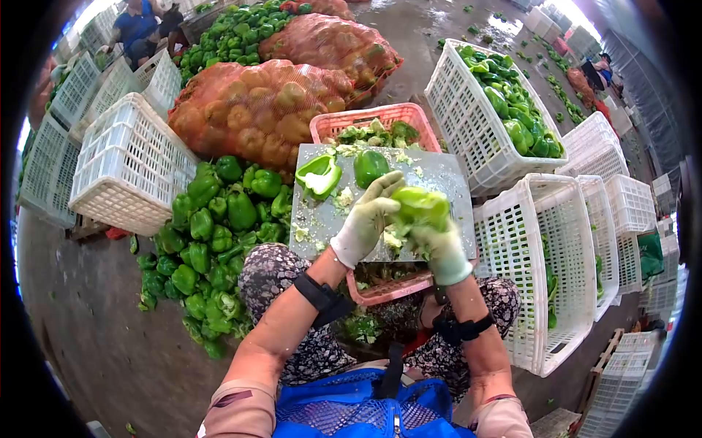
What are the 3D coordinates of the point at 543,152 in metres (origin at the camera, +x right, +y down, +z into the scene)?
(0.550, -0.171, 0.460)

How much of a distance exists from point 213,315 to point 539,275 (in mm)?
893

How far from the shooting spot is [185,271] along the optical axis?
0.540 metres

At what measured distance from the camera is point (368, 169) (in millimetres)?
513

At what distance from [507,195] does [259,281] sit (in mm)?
573

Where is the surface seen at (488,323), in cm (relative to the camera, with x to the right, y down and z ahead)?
(20.8, 17.4, 26.9)

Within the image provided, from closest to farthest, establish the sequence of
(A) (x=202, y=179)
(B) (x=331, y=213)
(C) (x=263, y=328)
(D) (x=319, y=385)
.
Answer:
1. (C) (x=263, y=328)
2. (D) (x=319, y=385)
3. (B) (x=331, y=213)
4. (A) (x=202, y=179)

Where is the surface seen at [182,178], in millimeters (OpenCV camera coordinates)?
(-603, -115, 617)

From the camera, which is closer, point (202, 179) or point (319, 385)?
point (319, 385)

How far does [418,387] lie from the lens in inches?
12.04

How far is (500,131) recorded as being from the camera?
452 mm

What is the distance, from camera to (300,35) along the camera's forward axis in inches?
30.97

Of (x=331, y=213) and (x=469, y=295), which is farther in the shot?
(x=331, y=213)

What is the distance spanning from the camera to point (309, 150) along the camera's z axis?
0.557 metres

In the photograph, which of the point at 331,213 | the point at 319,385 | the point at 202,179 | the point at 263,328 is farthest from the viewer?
the point at 202,179

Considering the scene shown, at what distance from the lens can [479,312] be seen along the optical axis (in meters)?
0.275

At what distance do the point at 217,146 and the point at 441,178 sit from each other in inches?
28.51

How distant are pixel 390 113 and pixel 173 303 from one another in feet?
3.338

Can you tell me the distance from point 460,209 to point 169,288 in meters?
0.954

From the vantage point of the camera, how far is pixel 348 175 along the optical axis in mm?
544

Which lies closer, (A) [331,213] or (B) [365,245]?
(B) [365,245]

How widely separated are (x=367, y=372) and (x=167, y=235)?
68.7 centimetres

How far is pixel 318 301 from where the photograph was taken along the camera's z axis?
29.5 centimetres
